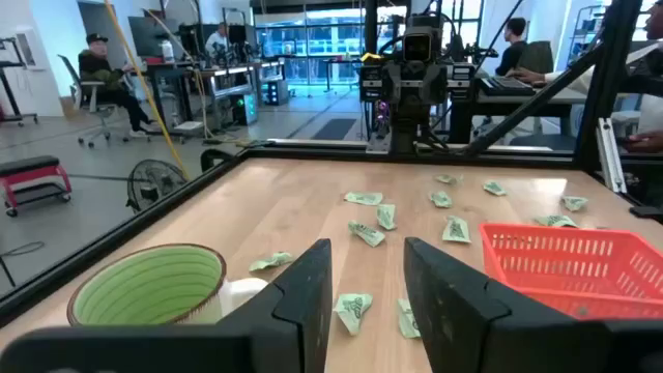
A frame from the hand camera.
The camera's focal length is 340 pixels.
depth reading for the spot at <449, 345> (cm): 7
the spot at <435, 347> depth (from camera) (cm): 8
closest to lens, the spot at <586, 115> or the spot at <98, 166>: spot at <586, 115>
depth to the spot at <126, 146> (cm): 415
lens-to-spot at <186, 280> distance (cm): 24
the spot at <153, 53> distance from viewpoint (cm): 424
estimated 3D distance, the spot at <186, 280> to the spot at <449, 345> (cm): 22
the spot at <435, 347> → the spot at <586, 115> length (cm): 75
